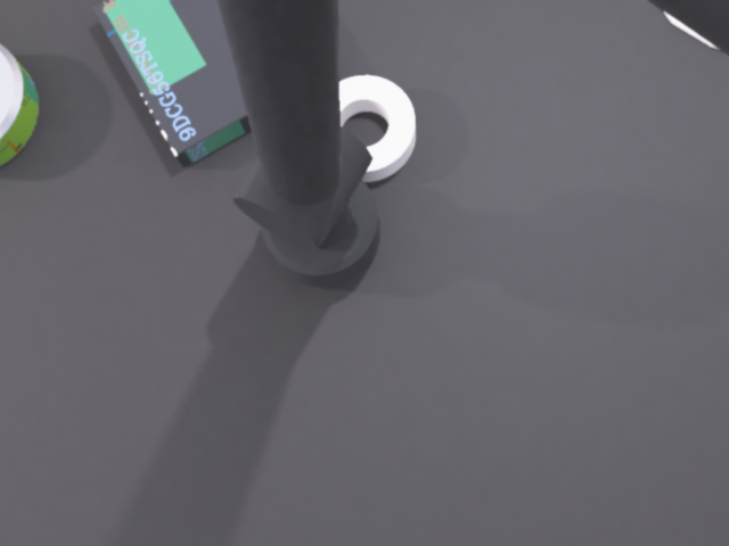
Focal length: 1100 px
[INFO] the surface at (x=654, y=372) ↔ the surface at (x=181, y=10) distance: 36.5 centimetres
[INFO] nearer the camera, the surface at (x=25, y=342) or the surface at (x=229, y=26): the surface at (x=229, y=26)
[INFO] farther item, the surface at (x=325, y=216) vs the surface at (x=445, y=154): the surface at (x=445, y=154)
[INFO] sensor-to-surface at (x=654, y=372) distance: 63.2 centimetres
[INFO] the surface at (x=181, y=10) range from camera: 69.3 centimetres
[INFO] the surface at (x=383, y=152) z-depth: 66.0 centimetres
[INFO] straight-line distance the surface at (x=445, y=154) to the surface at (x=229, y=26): 32.8 centimetres
